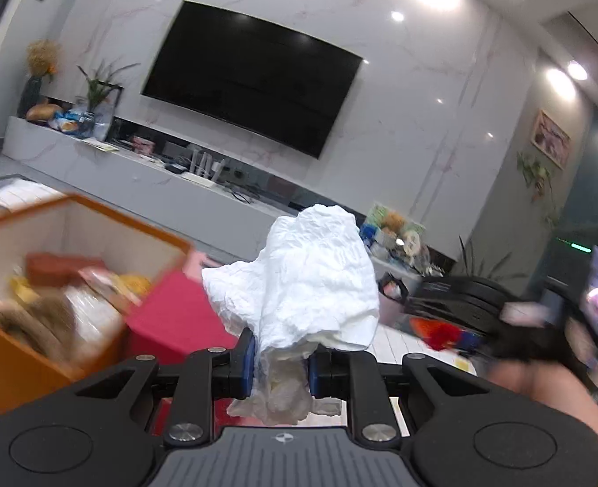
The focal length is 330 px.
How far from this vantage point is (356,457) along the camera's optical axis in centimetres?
5.4

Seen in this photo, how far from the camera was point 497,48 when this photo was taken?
1.74 m

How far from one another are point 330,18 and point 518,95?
1436mm

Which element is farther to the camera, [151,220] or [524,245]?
[524,245]

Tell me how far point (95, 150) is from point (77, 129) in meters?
0.29

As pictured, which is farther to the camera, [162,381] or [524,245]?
[524,245]

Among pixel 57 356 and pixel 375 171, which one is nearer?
pixel 57 356

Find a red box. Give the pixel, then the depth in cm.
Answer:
(180, 316), 27.0 cm

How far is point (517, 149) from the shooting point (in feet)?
6.37

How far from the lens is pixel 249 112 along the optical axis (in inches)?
71.40

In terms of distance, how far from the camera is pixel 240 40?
168.1 centimetres

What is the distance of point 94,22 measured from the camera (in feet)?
5.49

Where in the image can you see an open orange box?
[8, 360]

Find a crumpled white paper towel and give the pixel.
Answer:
(304, 285)

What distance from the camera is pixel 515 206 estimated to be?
205.3cm

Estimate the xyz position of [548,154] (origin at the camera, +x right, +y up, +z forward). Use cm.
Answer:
(194.7, 70.6, 194.7)

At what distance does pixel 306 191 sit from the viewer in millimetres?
2048

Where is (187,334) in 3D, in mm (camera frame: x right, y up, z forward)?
(-91, -74, 251)

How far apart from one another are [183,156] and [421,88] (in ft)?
5.25

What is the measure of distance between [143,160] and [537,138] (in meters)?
2.78
